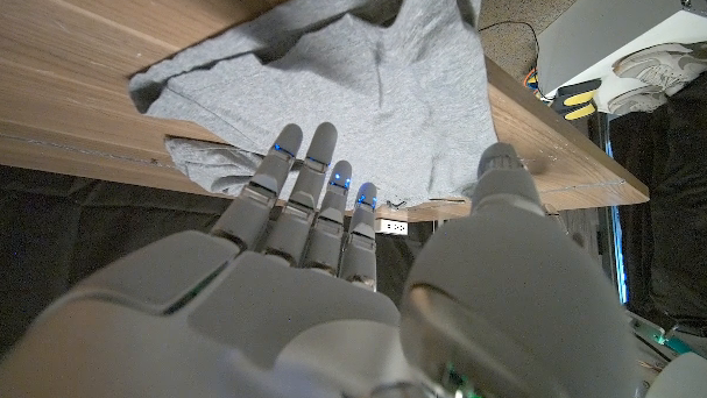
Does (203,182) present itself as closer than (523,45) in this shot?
Yes

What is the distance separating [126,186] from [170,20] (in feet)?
2.165

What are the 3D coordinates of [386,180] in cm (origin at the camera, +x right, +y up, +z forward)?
(5.7, 2.9, 46.1)

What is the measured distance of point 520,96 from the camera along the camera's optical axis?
24.0cm

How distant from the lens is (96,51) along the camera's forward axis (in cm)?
18.7

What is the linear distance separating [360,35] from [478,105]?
0.114 meters

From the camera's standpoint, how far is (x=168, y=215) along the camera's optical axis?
25.84 inches

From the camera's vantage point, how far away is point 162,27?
0.164 m

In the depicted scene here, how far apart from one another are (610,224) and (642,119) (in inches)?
21.53

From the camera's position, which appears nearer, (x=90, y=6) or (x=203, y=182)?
(x=90, y=6)

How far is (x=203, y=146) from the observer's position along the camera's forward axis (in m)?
0.339

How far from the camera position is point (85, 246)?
0.562 m

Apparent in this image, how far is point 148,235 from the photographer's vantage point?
0.625 metres

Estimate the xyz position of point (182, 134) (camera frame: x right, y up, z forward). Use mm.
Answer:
(-225, 78, 330)

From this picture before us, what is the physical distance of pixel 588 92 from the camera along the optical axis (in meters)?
1.257

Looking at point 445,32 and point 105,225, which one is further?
point 105,225

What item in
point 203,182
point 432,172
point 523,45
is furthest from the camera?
point 523,45

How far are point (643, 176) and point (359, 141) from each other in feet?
6.515

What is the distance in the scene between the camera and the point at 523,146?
1.042 feet

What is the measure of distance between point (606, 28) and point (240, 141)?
4.563 feet

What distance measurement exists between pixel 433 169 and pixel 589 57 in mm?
1182

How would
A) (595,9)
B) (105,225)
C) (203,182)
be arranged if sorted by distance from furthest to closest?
(595,9), (105,225), (203,182)

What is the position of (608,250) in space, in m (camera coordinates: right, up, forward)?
(1.484, -0.282, 1.566)
